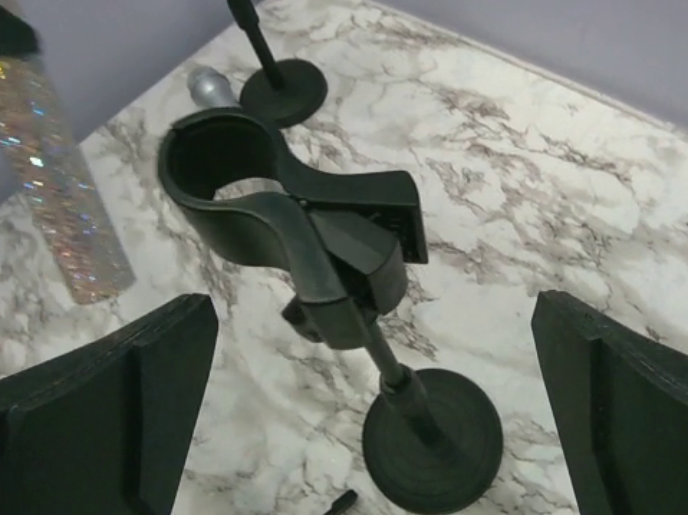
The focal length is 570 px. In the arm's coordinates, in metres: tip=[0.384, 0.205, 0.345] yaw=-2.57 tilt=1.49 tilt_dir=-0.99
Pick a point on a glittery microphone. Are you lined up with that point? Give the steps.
Glittery microphone: pixel (17, 99)
Spot straight below the gripper: (464, 508)
Offset right in the picture ≈ -0.210 m
Offset up in the picture ≈ 0.167 m
Picture right, in the arm's axes = (cos(yaw), sin(yaw)) = (cos(-2.57), sin(-2.57)) = (-0.841, -0.541)
Picture up, in the arm's axes = (-sin(yaw), cos(yaw)) = (0.541, -0.841)
Move = offset right * picture right + offset up * picture up = -0.210 * (-0.841, -0.541) + 0.167 * (0.541, -0.841) = (0.267, -0.027) m
Goal = tip + move = (0.384, 0.205) + (0.267, -0.027) = (0.651, 0.178) m
Length of the move = sqrt(0.267^2 + (-0.027)^2) = 0.268 m
Lined up (within 0.02 m)? 0.268 >= 0.02, so no
